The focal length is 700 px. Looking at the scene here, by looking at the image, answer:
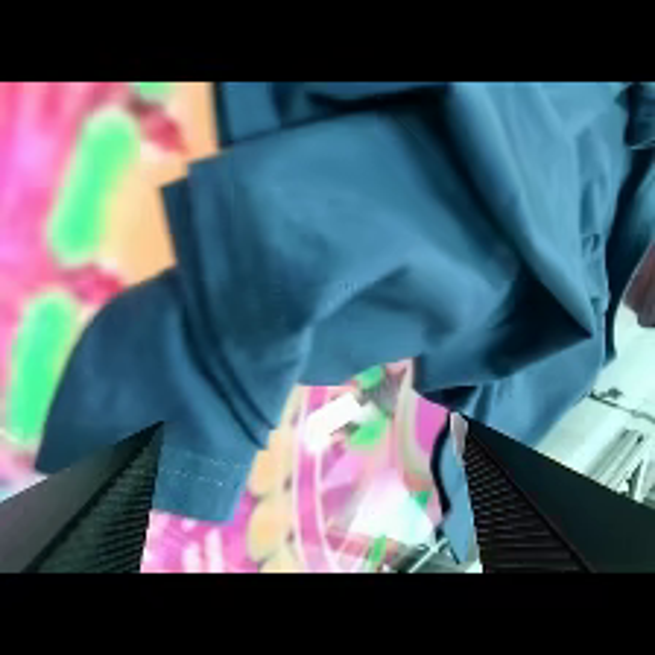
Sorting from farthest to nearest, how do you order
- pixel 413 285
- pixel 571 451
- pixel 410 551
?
1. pixel 571 451
2. pixel 410 551
3. pixel 413 285

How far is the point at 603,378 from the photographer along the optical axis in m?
0.750

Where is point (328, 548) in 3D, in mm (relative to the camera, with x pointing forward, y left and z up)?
(412, -14, -123)

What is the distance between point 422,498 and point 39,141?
36.9cm

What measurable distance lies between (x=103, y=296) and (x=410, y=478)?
0.950 ft

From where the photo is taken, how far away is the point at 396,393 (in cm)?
42.5

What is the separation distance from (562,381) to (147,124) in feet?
1.249

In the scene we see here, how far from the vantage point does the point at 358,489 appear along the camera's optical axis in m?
0.421

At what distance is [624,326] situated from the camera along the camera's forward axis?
73.8 centimetres

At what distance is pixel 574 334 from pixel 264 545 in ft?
0.657

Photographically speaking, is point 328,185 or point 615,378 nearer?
point 328,185

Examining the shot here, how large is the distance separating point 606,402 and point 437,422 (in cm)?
37.2

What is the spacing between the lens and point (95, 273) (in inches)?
9.40

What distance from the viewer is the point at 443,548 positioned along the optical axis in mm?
536

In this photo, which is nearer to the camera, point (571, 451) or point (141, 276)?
point (141, 276)

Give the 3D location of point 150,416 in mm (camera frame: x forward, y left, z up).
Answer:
(270, 60, -30)

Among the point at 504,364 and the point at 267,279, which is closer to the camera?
the point at 267,279

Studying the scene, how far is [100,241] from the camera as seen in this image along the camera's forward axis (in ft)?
0.778

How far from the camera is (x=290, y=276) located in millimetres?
260

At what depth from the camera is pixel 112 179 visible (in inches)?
9.21

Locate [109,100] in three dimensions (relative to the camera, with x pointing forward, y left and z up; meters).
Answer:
(0.225, 0.063, 0.077)

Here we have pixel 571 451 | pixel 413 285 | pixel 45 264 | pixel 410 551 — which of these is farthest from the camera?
pixel 571 451

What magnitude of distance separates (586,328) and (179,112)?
0.248 metres
